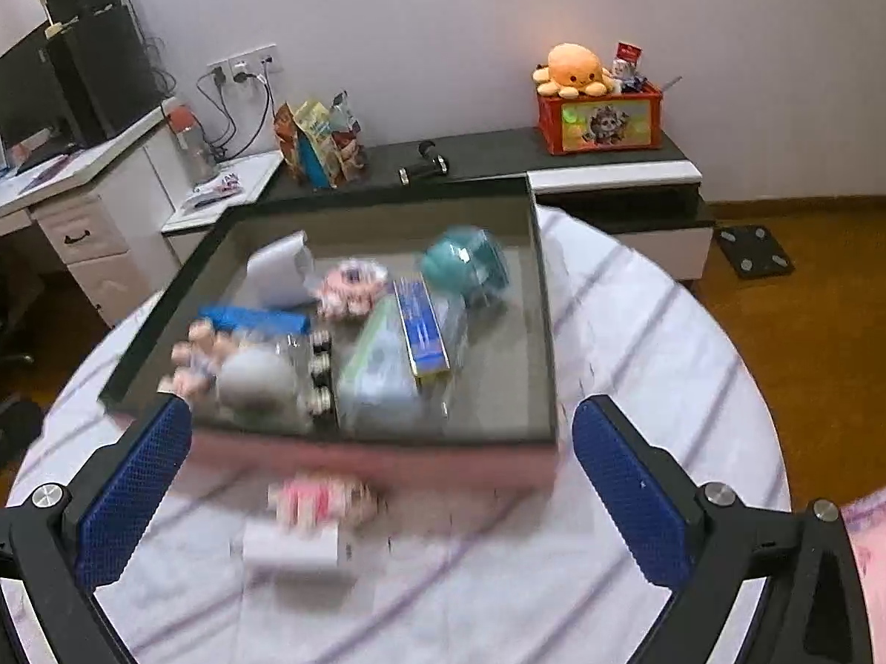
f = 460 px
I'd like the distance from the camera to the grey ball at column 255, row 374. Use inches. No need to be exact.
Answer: Approx. 9 inches
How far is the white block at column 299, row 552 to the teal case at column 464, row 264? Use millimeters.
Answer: Approx. 196 millimeters
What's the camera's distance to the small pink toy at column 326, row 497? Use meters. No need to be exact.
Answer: Approx. 0.19 meters
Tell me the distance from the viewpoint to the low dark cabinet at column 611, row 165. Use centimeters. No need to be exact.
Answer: Approx. 101 centimeters
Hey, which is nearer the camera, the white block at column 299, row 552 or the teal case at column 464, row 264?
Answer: The white block
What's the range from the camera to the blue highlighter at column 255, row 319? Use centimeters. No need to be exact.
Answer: Approx. 33 centimeters
